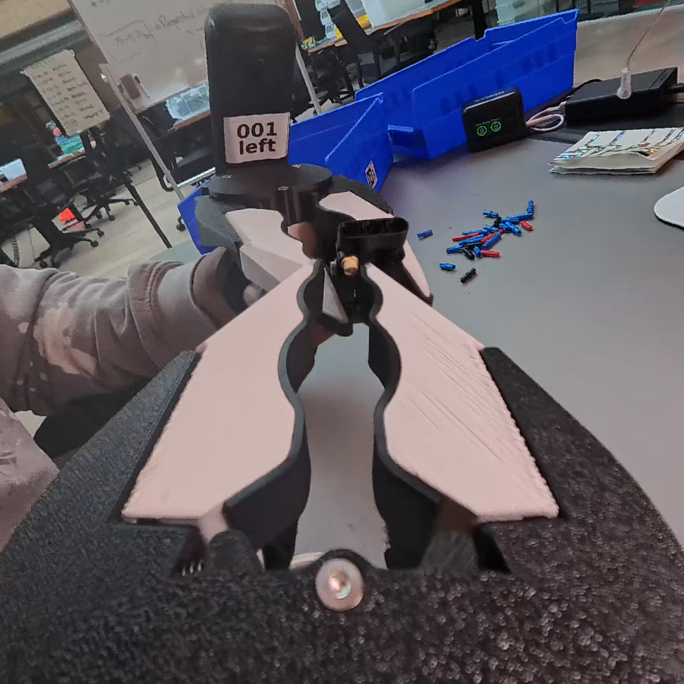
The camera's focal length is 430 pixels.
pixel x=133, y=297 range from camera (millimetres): 325
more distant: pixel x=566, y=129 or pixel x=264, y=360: pixel x=566, y=129
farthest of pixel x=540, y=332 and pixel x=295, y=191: pixel x=540, y=332
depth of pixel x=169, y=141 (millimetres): 2944
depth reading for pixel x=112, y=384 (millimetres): 369
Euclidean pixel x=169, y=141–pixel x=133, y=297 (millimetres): 3155
